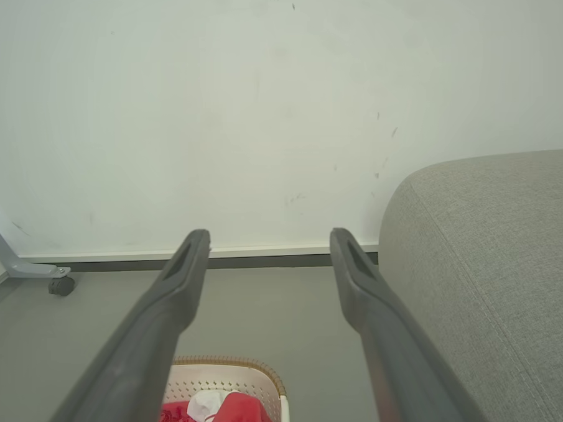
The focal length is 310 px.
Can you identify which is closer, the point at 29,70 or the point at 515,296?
the point at 515,296

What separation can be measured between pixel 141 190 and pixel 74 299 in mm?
371

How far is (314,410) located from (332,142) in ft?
1.663

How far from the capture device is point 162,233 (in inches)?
31.28

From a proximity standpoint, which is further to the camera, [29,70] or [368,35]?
[29,70]

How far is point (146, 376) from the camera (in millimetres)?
62

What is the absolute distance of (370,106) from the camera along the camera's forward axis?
593 millimetres

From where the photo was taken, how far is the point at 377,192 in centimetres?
67.2

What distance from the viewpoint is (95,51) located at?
60.1 cm

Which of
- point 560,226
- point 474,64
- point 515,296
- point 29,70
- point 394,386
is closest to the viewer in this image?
point 394,386

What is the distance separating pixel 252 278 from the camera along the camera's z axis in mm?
788

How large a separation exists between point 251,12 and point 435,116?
0.391 meters

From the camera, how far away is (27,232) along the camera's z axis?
2.778 ft

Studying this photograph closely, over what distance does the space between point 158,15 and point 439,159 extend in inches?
24.02

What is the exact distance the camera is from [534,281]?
25.1 cm

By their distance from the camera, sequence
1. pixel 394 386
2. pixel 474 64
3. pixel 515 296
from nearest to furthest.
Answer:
pixel 394 386 → pixel 515 296 → pixel 474 64

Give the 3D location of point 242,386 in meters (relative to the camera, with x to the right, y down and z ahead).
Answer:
(-0.059, 0.270, 0.443)

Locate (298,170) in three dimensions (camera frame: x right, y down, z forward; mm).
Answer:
(38, -89, 669)

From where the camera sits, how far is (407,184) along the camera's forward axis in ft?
1.602

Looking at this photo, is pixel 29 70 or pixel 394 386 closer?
pixel 394 386

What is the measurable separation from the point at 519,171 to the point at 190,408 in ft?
1.957

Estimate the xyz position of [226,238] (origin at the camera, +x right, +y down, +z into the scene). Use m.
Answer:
(-0.143, 0.073, 0.779)

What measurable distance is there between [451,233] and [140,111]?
0.629 metres
